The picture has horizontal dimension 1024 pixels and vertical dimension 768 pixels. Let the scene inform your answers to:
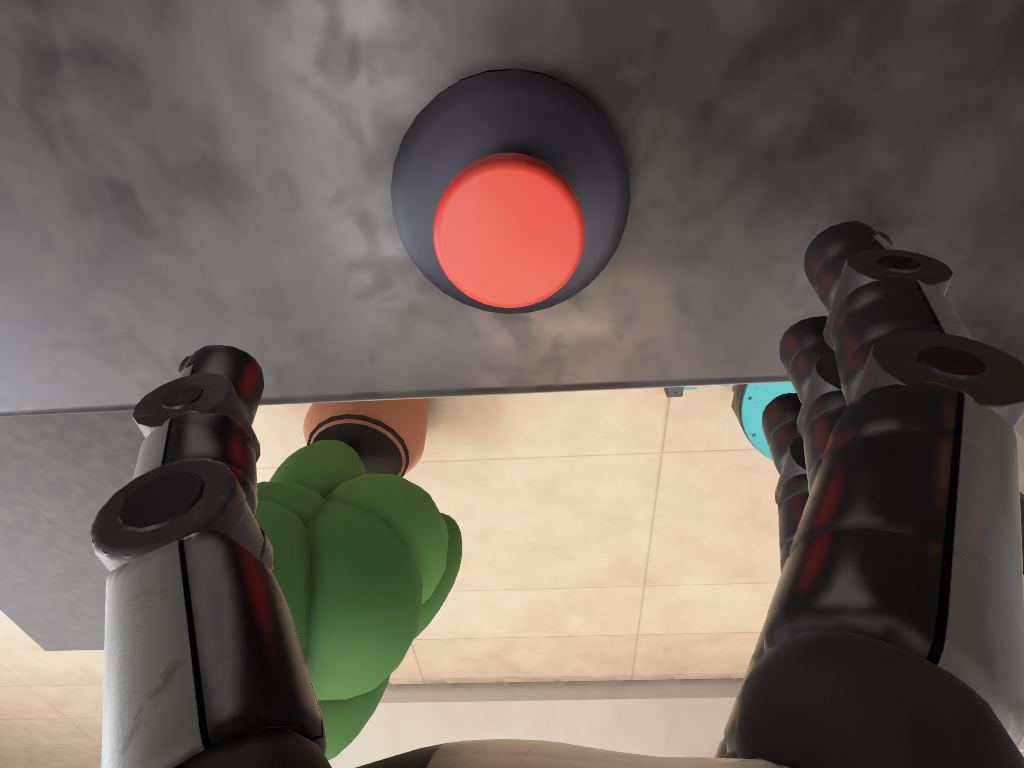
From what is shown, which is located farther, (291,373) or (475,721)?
(475,721)

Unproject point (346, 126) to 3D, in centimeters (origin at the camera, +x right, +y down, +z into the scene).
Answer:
(-7.9, -12.3, 25.3)

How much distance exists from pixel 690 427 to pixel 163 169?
138.5cm

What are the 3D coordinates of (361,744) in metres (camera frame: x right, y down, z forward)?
(-0.609, 1.459, 2.138)

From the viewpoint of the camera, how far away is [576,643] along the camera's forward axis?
2.11 meters

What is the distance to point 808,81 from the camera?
239 mm

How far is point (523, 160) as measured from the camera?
0.692 ft

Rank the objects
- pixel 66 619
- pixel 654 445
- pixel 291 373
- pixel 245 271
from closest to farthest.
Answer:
1. pixel 245 271
2. pixel 291 373
3. pixel 654 445
4. pixel 66 619

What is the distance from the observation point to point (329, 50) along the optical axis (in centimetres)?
23.5

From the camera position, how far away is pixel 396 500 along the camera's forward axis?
931 millimetres

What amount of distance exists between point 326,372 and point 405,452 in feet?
3.03

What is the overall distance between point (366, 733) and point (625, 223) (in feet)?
8.26

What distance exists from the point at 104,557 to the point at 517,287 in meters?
0.18

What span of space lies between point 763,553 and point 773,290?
5.705ft

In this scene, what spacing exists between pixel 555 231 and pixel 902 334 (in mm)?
164

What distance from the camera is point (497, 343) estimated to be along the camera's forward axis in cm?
32.2

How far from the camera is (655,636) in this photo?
6.798ft

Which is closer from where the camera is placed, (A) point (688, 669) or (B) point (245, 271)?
(B) point (245, 271)

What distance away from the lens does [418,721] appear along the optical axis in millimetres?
2194

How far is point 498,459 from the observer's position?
1537mm

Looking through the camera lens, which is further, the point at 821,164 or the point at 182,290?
the point at 182,290

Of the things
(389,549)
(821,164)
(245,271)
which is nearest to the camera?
(821,164)

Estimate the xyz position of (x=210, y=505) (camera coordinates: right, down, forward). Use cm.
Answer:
(-4.9, 2.0, 8.5)
